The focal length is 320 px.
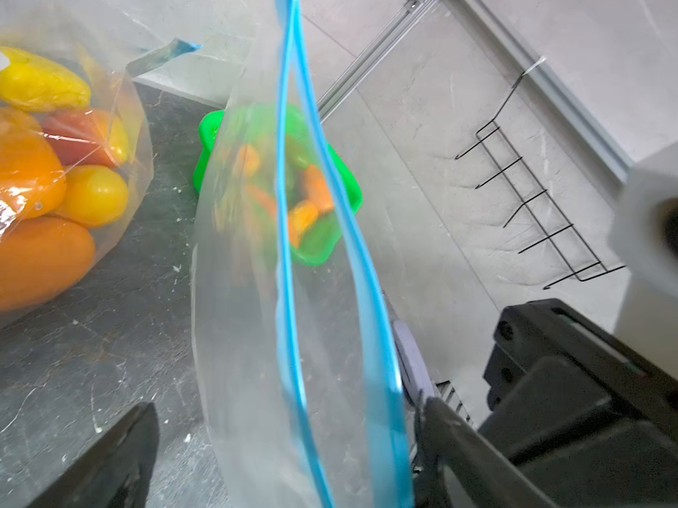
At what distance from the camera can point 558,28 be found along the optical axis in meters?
0.672

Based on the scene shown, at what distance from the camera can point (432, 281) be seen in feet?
2.752

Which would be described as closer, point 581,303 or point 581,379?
point 581,379

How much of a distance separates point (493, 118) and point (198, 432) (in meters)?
0.768

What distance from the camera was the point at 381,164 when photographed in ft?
2.860

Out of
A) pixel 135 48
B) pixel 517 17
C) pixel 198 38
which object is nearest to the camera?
pixel 135 48

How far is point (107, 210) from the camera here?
0.259 m

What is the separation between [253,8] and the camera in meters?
0.552

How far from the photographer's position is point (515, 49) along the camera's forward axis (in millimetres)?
689

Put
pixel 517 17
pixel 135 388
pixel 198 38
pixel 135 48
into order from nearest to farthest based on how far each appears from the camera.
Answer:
pixel 135 388, pixel 135 48, pixel 198 38, pixel 517 17

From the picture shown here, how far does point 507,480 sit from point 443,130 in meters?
0.808

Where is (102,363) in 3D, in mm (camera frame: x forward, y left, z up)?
(281, 225, -98)

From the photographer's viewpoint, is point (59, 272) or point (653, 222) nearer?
point (653, 222)

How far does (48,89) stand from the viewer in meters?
0.244

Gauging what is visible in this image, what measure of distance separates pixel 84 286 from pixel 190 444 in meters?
0.185

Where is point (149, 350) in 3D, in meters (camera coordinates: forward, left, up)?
(0.321, 0.202, -0.095)

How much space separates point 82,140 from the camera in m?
0.250

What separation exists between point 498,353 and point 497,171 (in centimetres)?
70.7

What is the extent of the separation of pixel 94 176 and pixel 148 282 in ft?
0.465

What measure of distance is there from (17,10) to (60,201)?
356 millimetres

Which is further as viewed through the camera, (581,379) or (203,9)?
(203,9)

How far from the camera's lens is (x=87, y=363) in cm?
27.2

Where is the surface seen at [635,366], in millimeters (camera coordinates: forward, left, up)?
(112, -85, -31)
